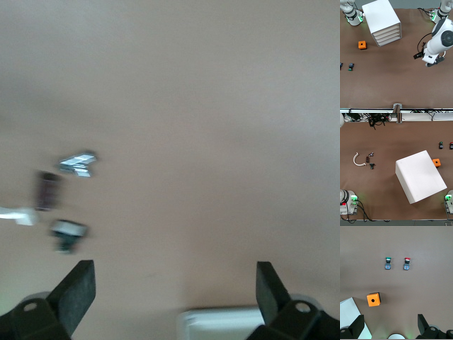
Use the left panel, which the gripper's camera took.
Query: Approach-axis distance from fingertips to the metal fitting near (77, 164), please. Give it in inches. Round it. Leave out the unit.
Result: 11
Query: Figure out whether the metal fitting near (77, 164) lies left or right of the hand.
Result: left
